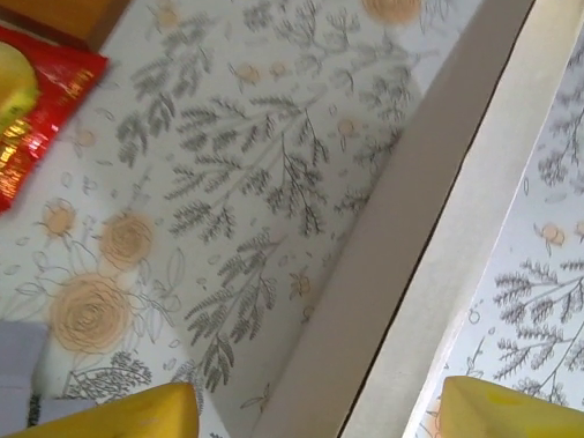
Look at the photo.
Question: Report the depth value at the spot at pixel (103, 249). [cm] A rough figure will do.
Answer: 24

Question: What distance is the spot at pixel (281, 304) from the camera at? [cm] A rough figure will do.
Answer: 24

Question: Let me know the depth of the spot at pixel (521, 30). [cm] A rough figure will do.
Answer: 12

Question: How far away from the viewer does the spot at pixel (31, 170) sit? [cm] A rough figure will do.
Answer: 25

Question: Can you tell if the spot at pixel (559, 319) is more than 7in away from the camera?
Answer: Yes.

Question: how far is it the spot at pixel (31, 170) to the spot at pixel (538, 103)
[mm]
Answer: 248

